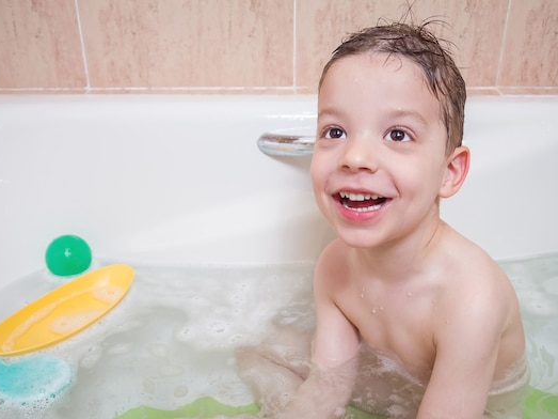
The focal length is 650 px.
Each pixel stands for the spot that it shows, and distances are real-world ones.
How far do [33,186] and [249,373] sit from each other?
21.3 inches

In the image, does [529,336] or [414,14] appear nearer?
[529,336]

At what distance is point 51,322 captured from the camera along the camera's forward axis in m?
1.09

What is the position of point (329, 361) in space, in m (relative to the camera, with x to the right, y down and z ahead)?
(0.07, 0.21, 0.90)

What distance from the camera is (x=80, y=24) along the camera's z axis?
1.27m

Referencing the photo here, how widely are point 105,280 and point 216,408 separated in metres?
0.38

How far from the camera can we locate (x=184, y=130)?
1.17 m

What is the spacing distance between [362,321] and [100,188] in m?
0.59

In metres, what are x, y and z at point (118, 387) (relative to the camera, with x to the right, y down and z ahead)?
(-0.24, 0.26, 0.95)

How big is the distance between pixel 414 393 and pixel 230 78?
0.72m

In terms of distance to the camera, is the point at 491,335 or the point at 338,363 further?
the point at 338,363

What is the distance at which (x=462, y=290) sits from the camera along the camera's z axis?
0.74 meters

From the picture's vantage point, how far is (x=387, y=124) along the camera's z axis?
683 millimetres

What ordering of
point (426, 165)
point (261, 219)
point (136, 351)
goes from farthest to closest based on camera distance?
point (261, 219) → point (136, 351) → point (426, 165)

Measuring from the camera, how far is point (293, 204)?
1.19 m

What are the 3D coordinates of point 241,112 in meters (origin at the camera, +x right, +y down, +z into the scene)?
(-0.07, -0.17, 1.17)

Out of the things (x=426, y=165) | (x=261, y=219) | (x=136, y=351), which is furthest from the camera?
(x=261, y=219)

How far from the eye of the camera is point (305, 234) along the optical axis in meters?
1.20

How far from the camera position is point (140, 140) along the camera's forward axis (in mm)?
1180

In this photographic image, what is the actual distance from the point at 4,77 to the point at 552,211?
43.3 inches

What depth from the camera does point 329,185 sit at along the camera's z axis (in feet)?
2.32

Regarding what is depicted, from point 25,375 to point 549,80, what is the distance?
3.63 feet

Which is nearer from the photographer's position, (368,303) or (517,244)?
(368,303)
